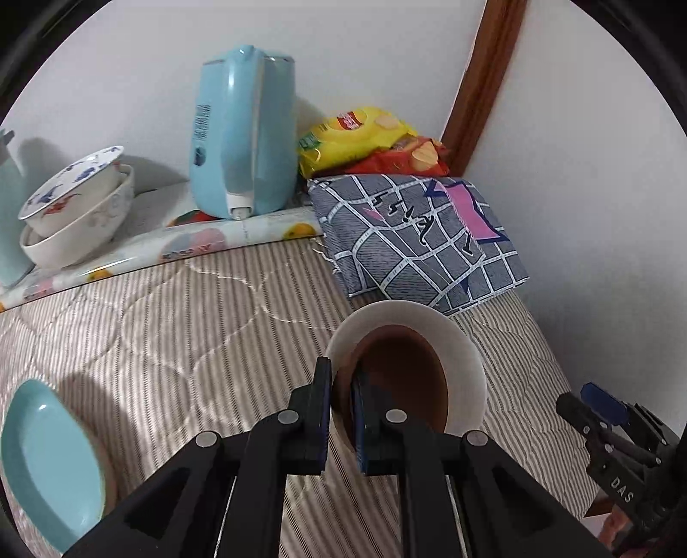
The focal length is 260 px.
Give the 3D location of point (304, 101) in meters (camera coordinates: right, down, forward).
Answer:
(-0.056, -0.315, 0.335)

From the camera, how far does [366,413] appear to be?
7.9cm

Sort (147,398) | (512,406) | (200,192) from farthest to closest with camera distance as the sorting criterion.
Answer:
(200,192) > (512,406) > (147,398)

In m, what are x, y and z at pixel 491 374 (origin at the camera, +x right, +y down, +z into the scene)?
(0.163, 0.081, 0.241)

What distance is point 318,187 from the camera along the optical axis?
0.261 m

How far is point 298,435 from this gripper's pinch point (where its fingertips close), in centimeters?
6.1

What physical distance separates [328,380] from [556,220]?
1.559ft

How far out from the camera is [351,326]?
0.594 feet

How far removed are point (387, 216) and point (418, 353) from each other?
0.192 metres

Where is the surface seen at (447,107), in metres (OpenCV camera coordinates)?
(0.226, -0.400, 0.412)

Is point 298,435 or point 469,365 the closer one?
point 298,435

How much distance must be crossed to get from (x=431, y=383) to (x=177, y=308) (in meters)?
0.227

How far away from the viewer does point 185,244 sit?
24.0 centimetres

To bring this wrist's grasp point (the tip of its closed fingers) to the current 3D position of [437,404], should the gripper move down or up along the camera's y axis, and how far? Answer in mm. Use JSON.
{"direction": "down", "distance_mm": 20}

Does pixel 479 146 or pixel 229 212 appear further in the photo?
pixel 479 146

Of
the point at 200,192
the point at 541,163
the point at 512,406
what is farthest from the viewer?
the point at 541,163

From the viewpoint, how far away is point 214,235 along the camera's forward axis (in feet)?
0.822

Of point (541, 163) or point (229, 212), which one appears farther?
point (541, 163)

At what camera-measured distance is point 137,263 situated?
22.3 centimetres

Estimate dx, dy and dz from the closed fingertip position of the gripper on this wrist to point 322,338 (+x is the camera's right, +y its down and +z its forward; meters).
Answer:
(-0.015, 0.001, 0.103)

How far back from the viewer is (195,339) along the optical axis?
20.8cm

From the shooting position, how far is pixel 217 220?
0.920 feet

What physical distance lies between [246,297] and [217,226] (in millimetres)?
87

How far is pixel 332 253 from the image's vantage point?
0.875 ft

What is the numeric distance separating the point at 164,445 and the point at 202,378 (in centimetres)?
6.8

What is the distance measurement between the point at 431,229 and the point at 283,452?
0.291 meters

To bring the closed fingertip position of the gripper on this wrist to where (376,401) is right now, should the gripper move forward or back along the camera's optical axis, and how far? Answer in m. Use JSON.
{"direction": "back", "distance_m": 0.045}
